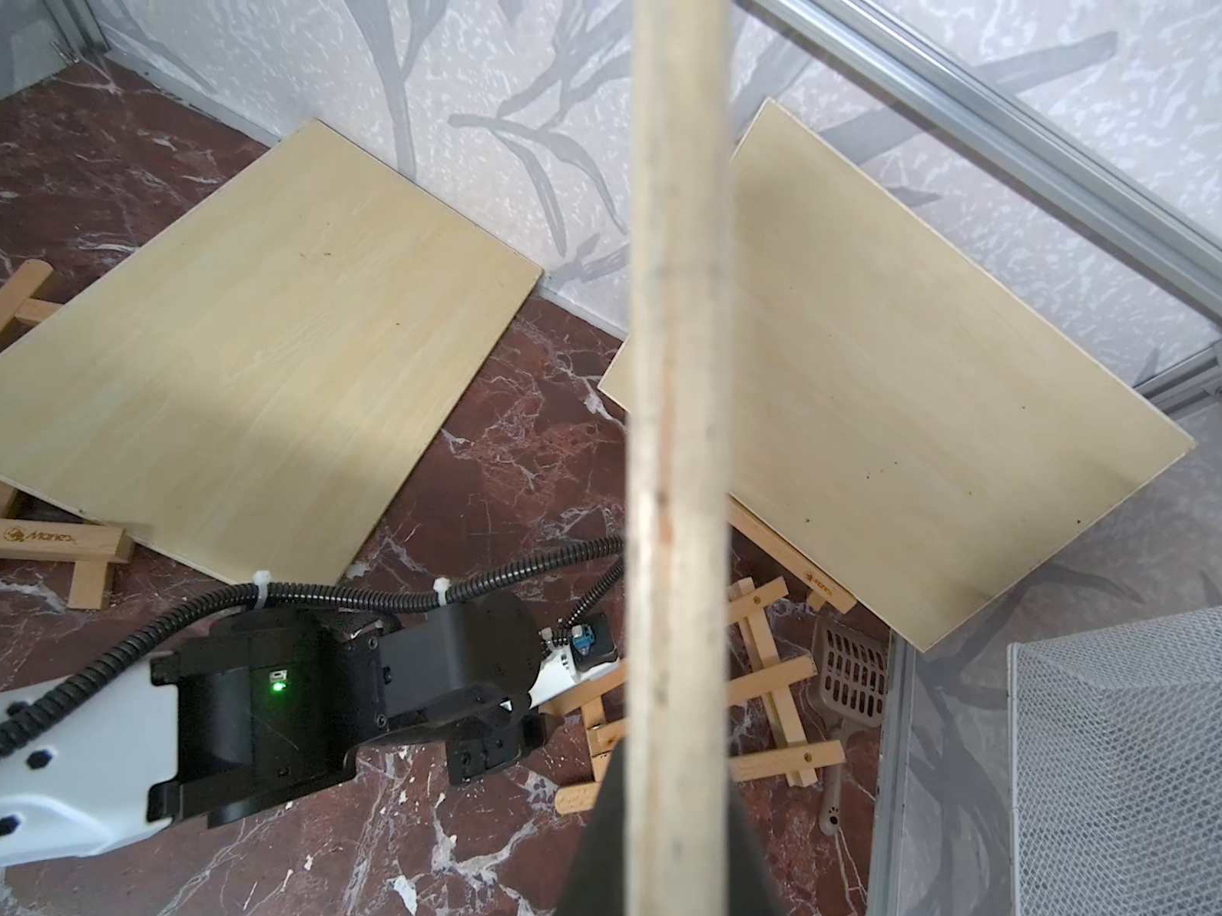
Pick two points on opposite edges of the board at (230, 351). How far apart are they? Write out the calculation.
Actual size ≈ 44.3 cm
Edges: (117, 524), (363, 152)
Apparent size = √((363 − 117)² + (524 − 152)²) = 446 px
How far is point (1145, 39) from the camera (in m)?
0.346
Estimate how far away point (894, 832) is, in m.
0.574
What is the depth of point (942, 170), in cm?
44.4
